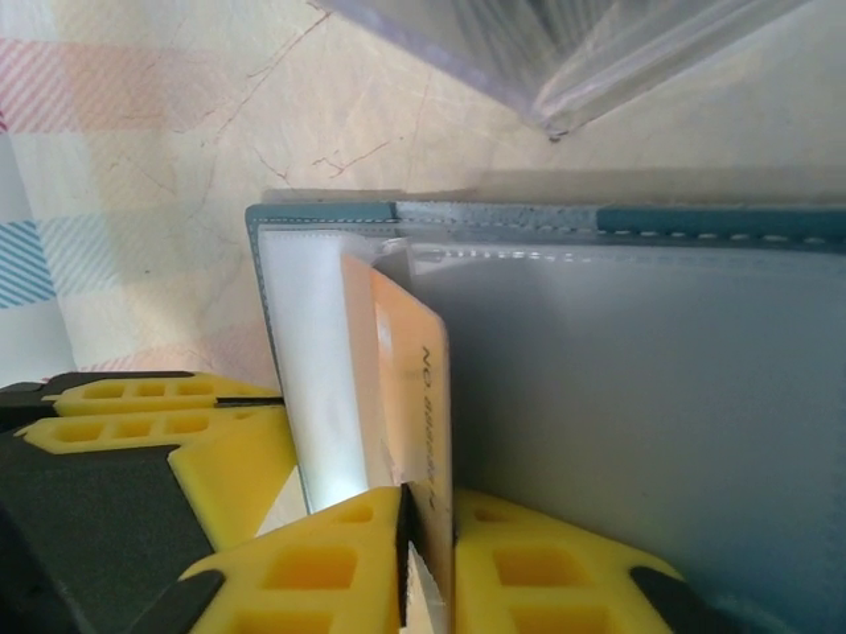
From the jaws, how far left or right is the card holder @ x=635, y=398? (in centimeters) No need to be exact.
My estimate is 3 cm right.

